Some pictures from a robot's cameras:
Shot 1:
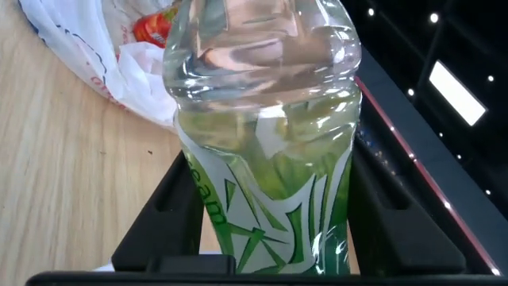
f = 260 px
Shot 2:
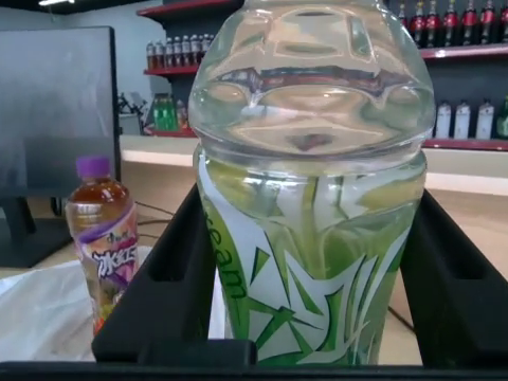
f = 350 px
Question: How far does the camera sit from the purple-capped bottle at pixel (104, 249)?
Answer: 337 mm.

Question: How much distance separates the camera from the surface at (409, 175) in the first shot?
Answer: 2091 mm.

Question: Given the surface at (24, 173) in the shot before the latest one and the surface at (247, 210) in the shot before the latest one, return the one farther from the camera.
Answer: The surface at (24, 173) in the shot before the latest one.

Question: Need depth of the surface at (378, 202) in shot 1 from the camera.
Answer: 80 mm.

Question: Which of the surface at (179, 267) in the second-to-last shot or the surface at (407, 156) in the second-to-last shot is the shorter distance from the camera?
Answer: The surface at (179, 267) in the second-to-last shot.

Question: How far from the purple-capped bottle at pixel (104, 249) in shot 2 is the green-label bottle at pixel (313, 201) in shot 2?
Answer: 305 mm.

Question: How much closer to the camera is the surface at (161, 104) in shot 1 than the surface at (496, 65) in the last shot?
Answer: 1356 mm.

